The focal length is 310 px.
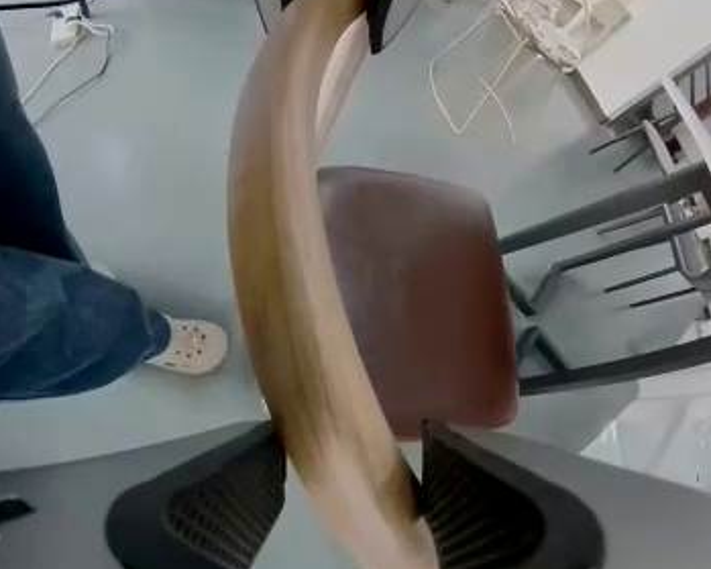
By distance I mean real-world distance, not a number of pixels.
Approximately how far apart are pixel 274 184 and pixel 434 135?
3.909ft

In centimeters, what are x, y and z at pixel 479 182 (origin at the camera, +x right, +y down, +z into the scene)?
(48.8, -39.7, 111.2)

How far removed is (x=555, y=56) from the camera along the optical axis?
767mm

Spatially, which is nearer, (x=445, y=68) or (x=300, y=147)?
(x=300, y=147)

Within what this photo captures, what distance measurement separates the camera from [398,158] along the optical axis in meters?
1.002

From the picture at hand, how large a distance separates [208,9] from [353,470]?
4.774 ft

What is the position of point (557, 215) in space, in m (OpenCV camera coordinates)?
(0.941, -0.316, 1.256)

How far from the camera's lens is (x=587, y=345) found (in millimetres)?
1127

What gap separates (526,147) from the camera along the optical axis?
1.305 m

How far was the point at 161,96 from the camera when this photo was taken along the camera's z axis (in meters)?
0.739

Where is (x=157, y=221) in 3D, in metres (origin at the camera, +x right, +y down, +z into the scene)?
(-0.505, -0.157, 0.693)

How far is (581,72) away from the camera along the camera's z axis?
1845 mm

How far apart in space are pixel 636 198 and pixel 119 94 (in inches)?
54.15

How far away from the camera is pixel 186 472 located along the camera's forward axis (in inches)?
2.37

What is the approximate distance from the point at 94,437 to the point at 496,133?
1764 mm

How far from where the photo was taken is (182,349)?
0.586 m

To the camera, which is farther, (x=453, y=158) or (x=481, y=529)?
(x=453, y=158)

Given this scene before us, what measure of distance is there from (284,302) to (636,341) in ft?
6.480

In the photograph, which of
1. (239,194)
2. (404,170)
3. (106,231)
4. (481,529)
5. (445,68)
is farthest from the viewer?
(445,68)

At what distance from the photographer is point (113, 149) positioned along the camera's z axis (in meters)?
0.663

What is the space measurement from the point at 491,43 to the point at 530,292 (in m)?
1.633

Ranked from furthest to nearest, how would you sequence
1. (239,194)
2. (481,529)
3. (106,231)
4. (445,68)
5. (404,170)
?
(445,68), (404,170), (106,231), (239,194), (481,529)

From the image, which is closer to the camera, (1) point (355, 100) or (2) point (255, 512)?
(2) point (255, 512)
